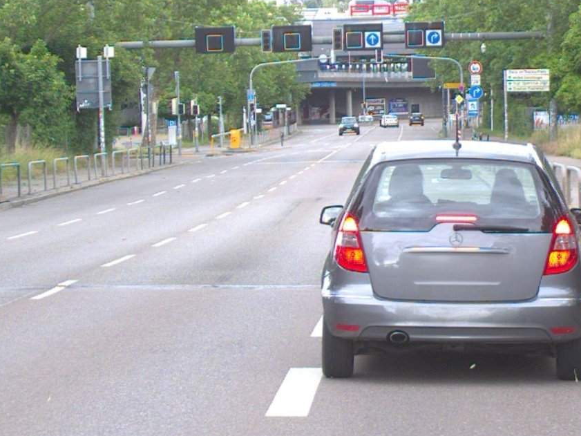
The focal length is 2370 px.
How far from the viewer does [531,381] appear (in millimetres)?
15314

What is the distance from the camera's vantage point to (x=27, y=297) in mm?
24206

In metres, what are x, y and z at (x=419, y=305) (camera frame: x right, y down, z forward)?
(0.78, 0.53, 14.40)

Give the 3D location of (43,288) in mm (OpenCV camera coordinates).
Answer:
(-2666, 751, 25544)

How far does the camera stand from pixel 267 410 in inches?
537

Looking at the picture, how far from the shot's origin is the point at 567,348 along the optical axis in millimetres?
14484

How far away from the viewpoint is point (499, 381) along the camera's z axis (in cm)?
1523

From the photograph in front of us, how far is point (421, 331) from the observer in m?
14.3

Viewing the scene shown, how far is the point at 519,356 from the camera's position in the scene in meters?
14.6

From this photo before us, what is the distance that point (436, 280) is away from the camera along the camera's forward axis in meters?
14.5

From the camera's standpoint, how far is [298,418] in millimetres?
13199

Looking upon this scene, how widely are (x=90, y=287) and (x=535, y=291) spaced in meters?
11.7

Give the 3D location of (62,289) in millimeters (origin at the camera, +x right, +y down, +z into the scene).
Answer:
(-2437, 764, 25344)
